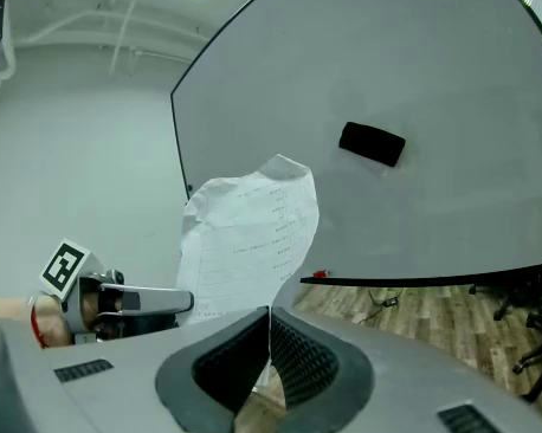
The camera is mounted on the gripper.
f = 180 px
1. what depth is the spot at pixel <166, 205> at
192.2 centimeters from the camera.
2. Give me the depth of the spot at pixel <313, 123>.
The depth is 38.2 centimeters.
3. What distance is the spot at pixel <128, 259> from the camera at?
161.4 centimeters or so.
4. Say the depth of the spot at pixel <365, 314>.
127.8 centimeters.
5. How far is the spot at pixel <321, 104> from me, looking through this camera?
Depth: 36.0 centimeters.
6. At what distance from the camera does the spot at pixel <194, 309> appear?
18.2 centimeters.
